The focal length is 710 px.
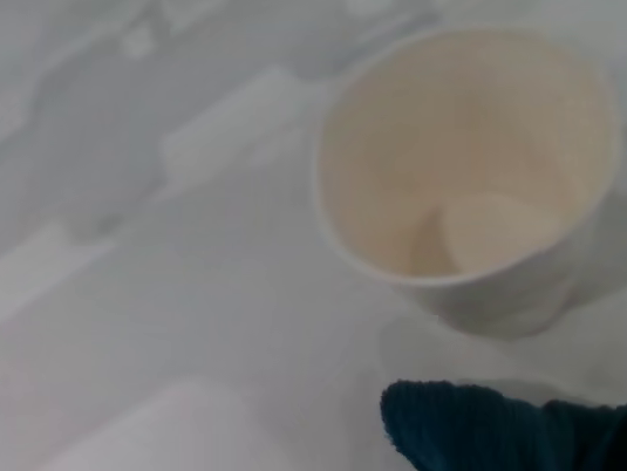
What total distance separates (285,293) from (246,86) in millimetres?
94

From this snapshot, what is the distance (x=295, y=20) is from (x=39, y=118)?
0.125 metres

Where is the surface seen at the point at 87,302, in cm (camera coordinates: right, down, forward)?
(-8.6, 2.6, 27.3)

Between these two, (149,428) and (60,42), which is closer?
(149,428)

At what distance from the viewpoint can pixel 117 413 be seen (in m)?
0.255

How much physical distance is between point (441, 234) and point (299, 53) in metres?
0.104

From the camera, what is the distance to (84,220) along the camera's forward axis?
0.290 m

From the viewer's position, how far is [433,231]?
0.235 metres

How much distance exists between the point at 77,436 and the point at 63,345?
3.5cm

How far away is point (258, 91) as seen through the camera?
0.945 feet

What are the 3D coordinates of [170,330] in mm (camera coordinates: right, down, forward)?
(-52, 35, 258)

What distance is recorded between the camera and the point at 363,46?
28.0cm

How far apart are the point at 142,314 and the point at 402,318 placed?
9.8 cm

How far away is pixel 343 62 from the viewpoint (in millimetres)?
280

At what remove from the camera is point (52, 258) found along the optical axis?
0.288 metres

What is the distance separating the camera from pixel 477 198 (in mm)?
235

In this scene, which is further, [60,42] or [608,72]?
[60,42]

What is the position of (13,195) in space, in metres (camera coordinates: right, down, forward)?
(-0.129, -0.017, 0.309)

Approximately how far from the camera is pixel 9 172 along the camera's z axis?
315 millimetres

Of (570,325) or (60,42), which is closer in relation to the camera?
(570,325)
